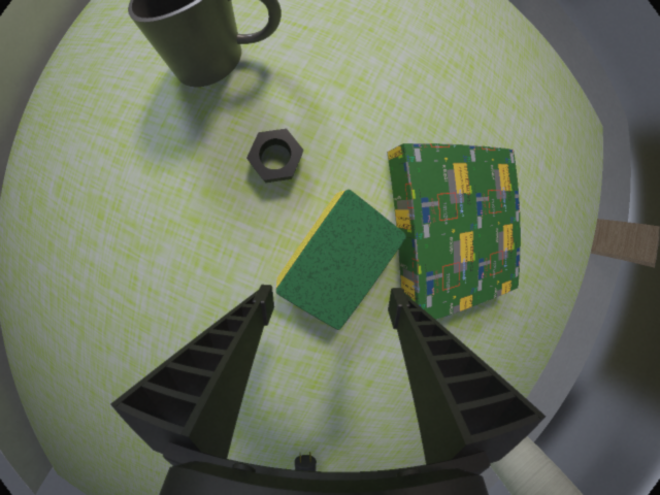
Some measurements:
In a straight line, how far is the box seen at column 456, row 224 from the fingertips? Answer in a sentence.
The gap from the gripper tips to the box seen at column 456, row 224 is around 13.6 centimetres.

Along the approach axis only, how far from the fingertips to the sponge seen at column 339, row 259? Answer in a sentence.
The remaining forward travel before the fingers are even with the sponge seen at column 339, row 259 is 5.4 centimetres.

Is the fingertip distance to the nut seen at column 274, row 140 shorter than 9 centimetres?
No

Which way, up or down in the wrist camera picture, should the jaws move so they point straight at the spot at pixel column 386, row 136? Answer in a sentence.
In my own camera frame, to point at the spot at pixel column 386, row 136 I have to go up.

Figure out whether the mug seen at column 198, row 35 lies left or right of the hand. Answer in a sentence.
Relative to my fingers, the mug seen at column 198, row 35 is on my left.

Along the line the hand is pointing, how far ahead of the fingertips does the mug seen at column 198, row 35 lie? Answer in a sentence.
The forward offset of the mug seen at column 198, row 35 from the gripper's fingertips along the gripper's axis is 3.7 centimetres.

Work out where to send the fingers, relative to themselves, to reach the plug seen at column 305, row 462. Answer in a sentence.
In gripper coordinates, the offset from the fingertips to the plug seen at column 305, row 462 is 3.2 centimetres left, 26.9 centimetres down and 0.8 centimetres forward.

